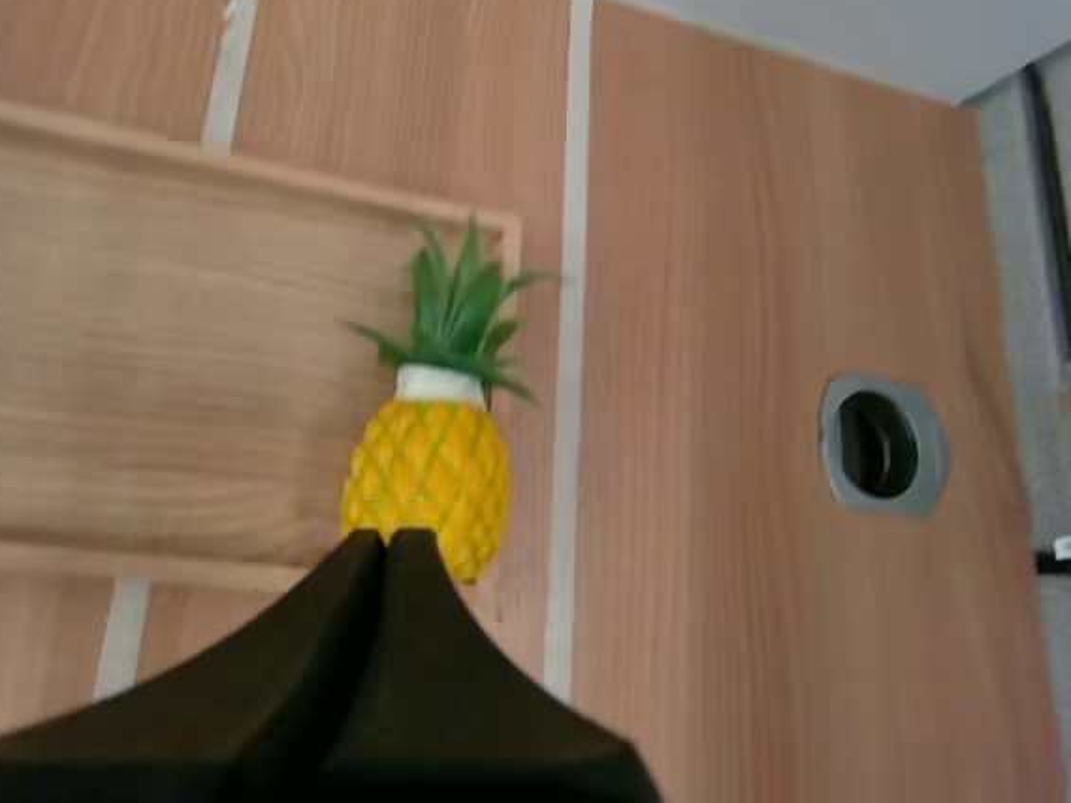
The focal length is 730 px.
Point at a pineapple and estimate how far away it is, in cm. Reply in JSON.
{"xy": [428, 463], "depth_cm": 23.4}
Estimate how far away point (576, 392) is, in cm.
32.9
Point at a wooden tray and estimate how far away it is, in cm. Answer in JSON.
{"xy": [123, 384], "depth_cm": 26.6}
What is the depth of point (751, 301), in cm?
36.9
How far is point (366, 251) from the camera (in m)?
0.305
